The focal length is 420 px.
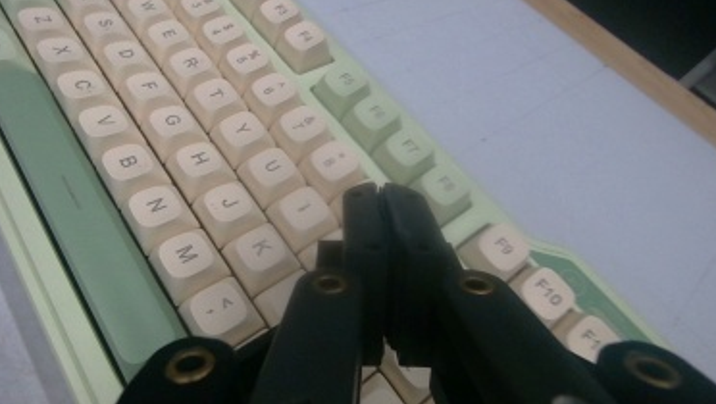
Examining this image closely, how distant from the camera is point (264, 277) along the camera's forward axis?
0.392 ft

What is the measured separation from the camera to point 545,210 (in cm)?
20.7

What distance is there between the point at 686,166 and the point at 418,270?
26.4 cm

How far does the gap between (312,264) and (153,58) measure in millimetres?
106

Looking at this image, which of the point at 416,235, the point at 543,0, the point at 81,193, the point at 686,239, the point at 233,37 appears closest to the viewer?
the point at 416,235

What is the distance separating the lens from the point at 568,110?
0.854 feet

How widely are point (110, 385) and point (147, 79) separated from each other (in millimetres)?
102

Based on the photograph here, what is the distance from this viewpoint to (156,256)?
0.116m

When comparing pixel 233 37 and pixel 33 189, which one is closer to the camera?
pixel 33 189

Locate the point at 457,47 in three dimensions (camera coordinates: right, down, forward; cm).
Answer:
(6.3, -9.8, 26.8)

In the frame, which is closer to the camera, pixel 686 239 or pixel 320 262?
pixel 320 262

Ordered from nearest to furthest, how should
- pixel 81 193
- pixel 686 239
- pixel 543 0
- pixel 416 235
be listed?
pixel 416 235, pixel 81 193, pixel 686 239, pixel 543 0

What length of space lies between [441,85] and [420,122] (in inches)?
1.43

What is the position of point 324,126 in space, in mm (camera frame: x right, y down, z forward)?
(-12, -27, 151)

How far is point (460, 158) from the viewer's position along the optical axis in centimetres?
21.2

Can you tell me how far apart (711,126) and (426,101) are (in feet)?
0.777

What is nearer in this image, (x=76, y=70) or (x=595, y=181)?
(x=76, y=70)

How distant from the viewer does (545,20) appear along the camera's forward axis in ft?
1.051

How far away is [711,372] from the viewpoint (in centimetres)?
17.9

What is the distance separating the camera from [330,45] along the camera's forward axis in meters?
0.181

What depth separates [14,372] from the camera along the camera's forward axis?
11.5cm

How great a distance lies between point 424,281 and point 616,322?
82 mm

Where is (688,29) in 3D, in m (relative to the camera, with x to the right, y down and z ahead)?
(0.972, -0.508, 1.262)
